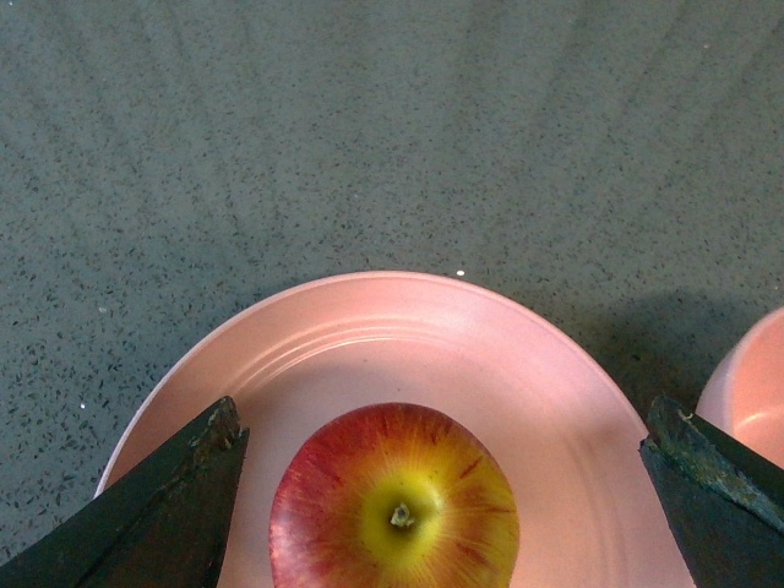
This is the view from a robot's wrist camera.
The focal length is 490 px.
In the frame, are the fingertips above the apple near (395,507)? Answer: Yes.
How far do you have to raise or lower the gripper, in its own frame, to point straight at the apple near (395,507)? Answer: 1.5 in down.
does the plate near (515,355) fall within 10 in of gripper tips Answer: Yes.
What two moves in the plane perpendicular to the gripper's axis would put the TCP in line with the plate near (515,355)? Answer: 1.7 in to the right, 2.1 in down.
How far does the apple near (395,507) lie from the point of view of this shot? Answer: 4.9 in.
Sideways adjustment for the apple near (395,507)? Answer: 0.3 in to the left.
